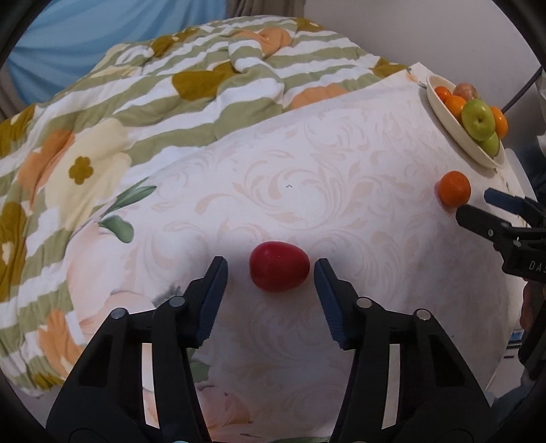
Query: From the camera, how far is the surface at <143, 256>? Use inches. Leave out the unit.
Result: 5.0
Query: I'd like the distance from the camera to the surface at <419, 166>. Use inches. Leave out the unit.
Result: 6.9
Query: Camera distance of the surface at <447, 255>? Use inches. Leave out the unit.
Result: 5.5
